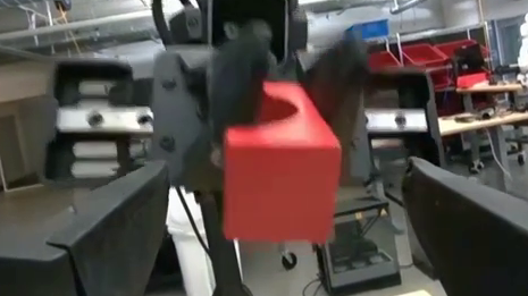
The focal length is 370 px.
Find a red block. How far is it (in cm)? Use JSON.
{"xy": [279, 162], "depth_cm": 9.6}
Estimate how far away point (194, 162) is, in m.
0.14
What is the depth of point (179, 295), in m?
2.70
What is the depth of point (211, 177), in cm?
14.5
